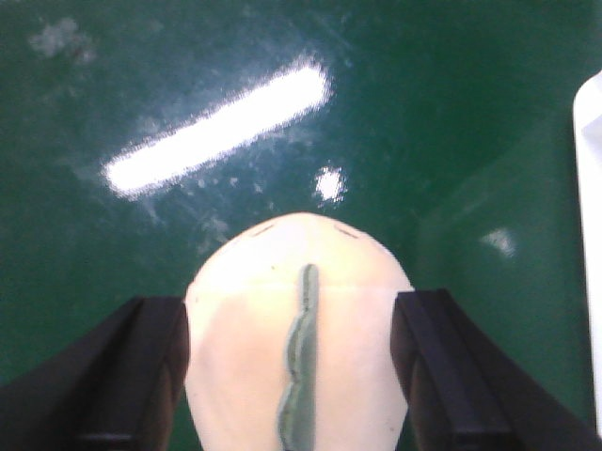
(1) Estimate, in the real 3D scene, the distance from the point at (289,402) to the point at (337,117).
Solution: It comes to 14.4 centimetres.
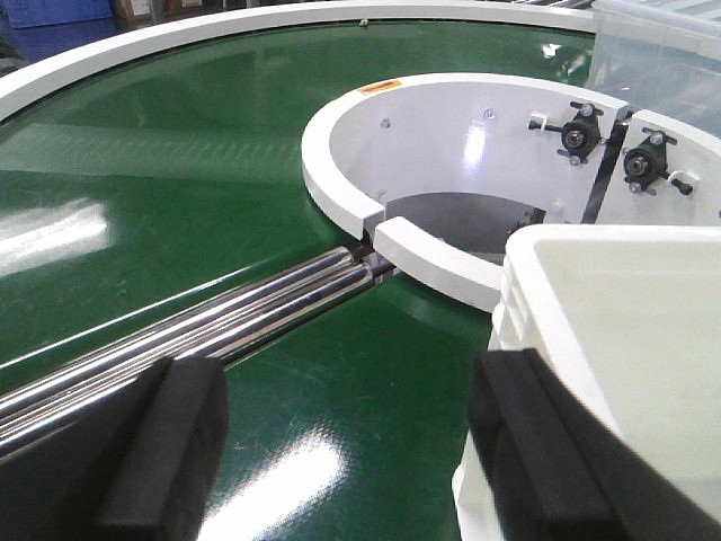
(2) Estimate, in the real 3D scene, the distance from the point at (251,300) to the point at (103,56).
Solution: It comes to 76.5 centimetres.
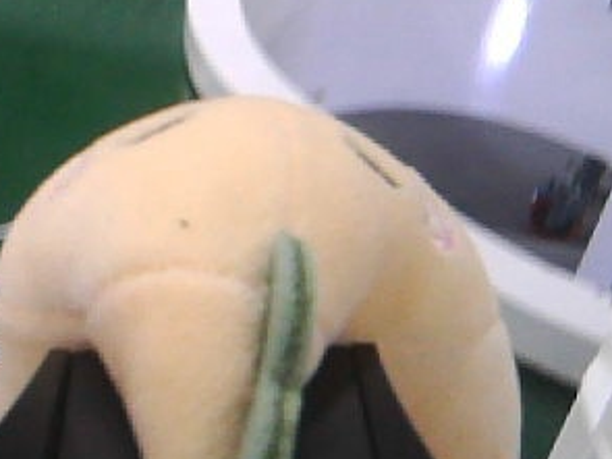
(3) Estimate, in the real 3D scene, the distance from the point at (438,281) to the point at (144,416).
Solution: It comes to 4.8 centimetres.
